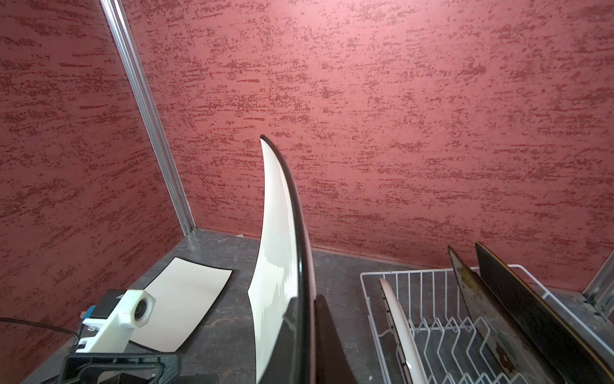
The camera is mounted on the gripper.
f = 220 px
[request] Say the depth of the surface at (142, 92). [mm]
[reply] Around 637 mm.
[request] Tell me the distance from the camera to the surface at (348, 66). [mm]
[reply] Around 461 mm.
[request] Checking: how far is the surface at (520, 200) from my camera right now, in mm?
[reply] Around 478 mm.
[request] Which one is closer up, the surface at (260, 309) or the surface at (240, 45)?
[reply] The surface at (260, 309).
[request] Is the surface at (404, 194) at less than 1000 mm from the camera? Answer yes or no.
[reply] Yes.
